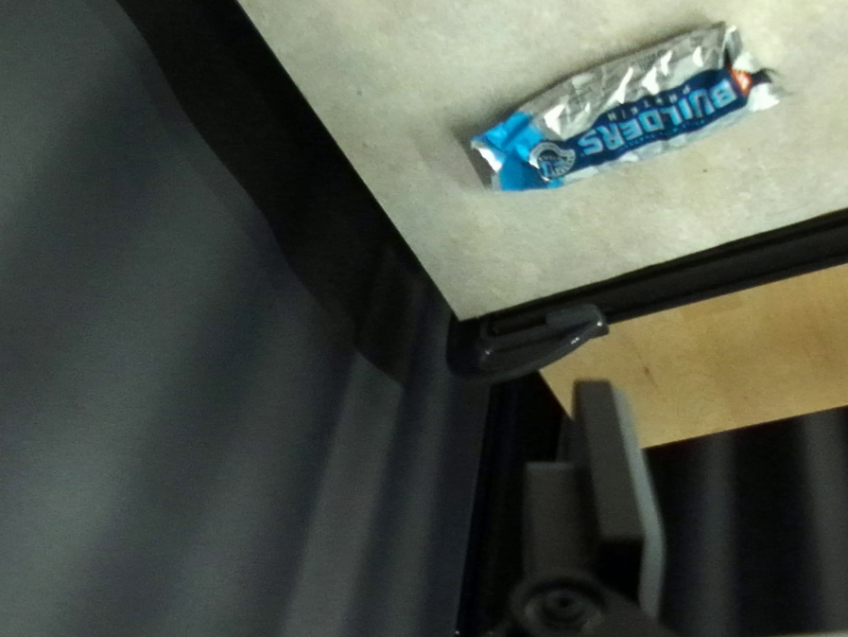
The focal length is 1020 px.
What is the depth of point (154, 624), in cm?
57.1
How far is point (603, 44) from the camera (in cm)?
47.1
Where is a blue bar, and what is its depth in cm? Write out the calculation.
Position in the image: (624, 110)
Endpoints: (486, 163), (751, 63)
Apparent size = sqrt((751 - 486)^2 + (163 - 63)^2) = 283 px
Actual size: about 12.9 cm
Distance = focal length * actual size / apparent size = 1020 * 12.9 / 283 = 46.5 cm
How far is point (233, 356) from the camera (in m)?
0.658
